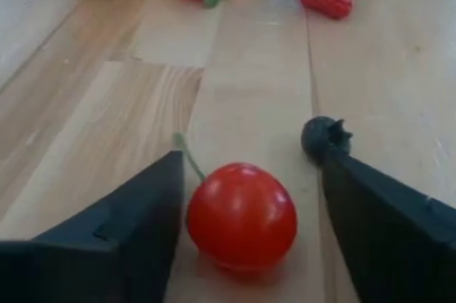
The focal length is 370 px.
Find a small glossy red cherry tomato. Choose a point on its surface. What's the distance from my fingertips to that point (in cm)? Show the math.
Where the fingertips would meet: at (260, 168), depth ≈ 11.0 cm
Small glossy red cherry tomato: at (241, 217), depth ≈ 8.6 cm
Forward = object depth - fingertip depth = 8.6 - 11.0 = -2.4 cm
Right of the fingertips ≈ -0.7 cm
Down from the fingertips ≈ 0.8 cm
Total distance = sqrt(forward^2 + right^2 + down^2) = sqrt((-2.4)^2 + (-0.7)^2 + 0.8^2) = 2.6 cm
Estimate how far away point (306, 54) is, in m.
0.164
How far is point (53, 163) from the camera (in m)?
0.121
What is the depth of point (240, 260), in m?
0.086
